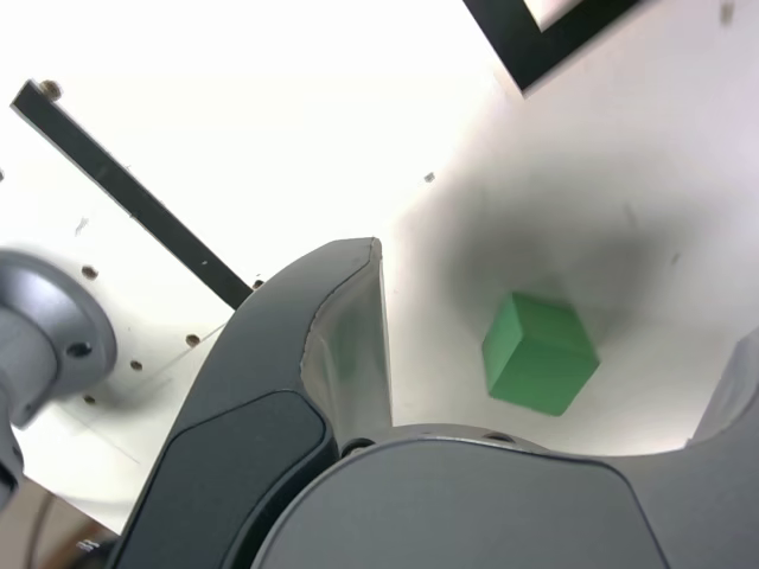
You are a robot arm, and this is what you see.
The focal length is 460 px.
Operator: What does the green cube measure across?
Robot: 56 mm or so.
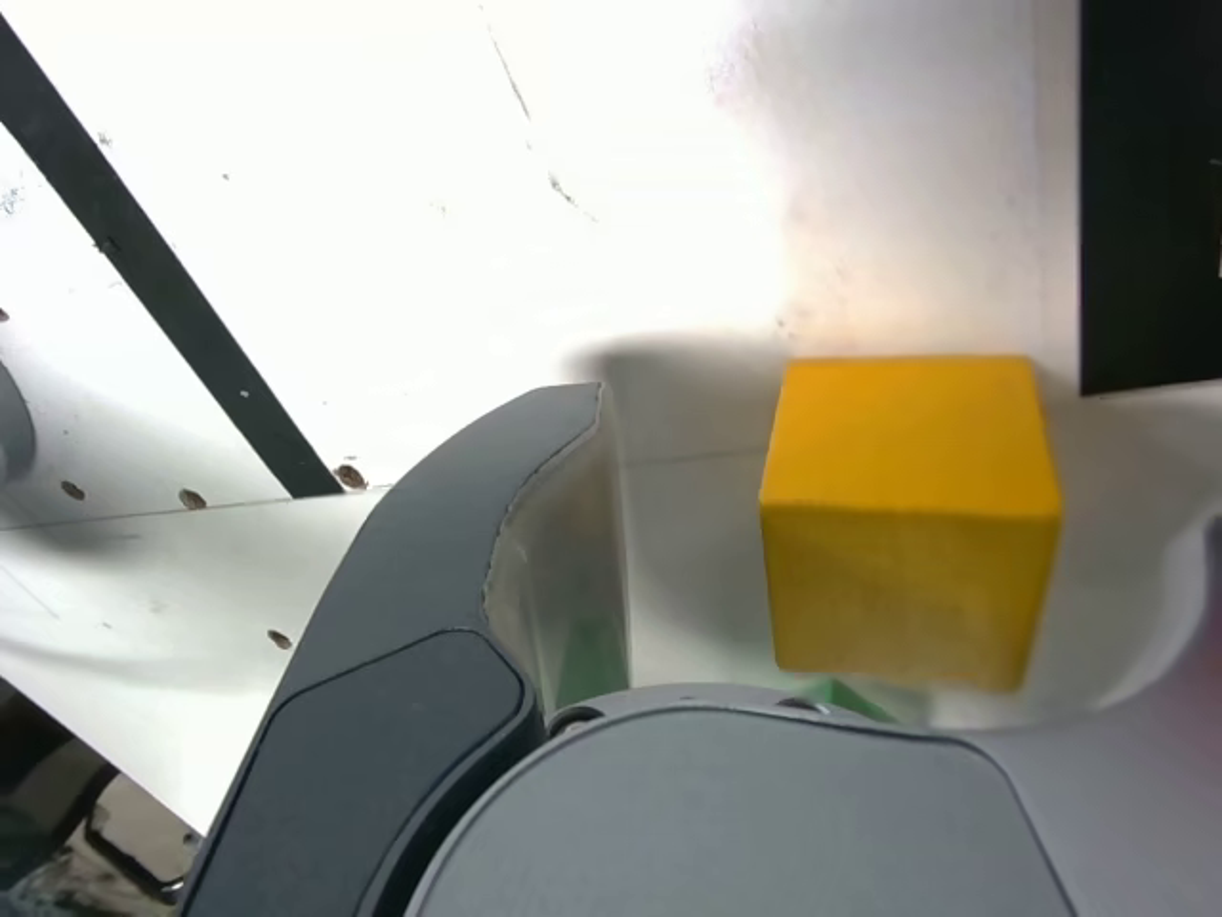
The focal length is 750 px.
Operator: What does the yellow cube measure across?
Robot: 39 mm or so.
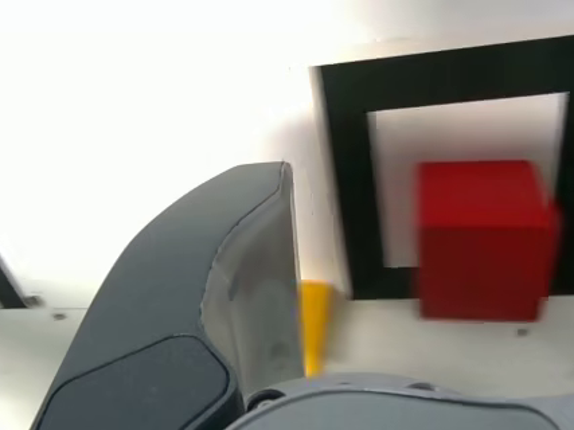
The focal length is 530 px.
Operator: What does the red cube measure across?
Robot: 40 mm or so.
